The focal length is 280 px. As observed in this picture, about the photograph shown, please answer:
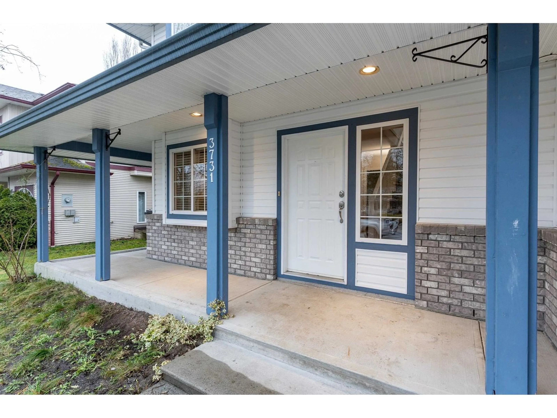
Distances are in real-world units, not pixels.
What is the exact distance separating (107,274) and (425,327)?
4314mm

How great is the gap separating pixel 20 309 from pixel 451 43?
19.0 ft

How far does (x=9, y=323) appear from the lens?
3.41 meters

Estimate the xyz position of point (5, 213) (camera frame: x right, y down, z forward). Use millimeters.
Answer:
(-7860, 123, 7934)

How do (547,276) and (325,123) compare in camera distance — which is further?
(325,123)

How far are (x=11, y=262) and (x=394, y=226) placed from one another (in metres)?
6.87

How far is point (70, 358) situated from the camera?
2.56m

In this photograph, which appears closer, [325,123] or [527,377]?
[527,377]

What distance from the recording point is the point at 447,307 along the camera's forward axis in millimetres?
2885

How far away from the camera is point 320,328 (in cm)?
260

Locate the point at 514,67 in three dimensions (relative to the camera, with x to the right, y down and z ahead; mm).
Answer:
(1284, -768, 1501)

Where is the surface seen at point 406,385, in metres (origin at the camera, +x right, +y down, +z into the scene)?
(0.83, 1.15, 1.80)

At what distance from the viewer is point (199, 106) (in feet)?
11.9

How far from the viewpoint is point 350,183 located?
3.57 meters

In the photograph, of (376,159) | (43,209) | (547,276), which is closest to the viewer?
(547,276)

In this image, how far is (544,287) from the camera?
8.32 feet

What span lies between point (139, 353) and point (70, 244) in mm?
8547

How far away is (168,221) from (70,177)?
6.29m

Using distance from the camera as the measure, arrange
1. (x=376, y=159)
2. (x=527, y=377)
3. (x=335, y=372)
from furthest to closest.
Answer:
(x=376, y=159), (x=335, y=372), (x=527, y=377)

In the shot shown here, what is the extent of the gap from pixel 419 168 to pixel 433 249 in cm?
91

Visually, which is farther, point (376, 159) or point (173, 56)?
point (376, 159)

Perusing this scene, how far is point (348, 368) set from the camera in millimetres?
1970

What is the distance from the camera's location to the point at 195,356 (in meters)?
2.35
